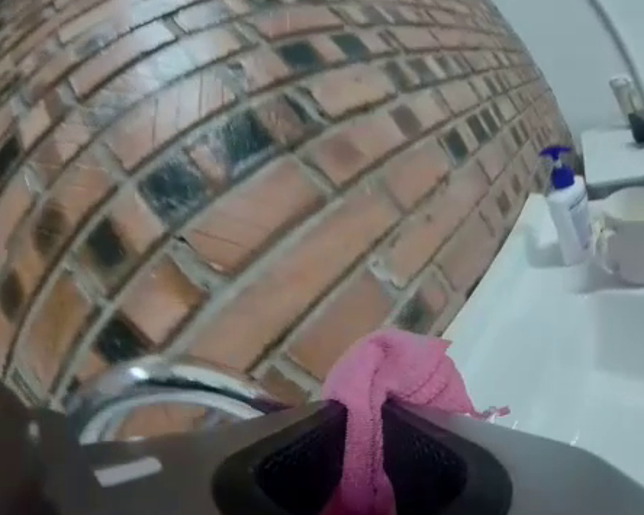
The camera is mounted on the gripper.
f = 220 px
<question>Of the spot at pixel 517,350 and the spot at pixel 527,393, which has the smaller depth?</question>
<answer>The spot at pixel 527,393.</answer>
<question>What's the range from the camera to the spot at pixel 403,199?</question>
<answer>8.7 inches.</answer>
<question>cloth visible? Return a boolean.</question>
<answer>True</answer>
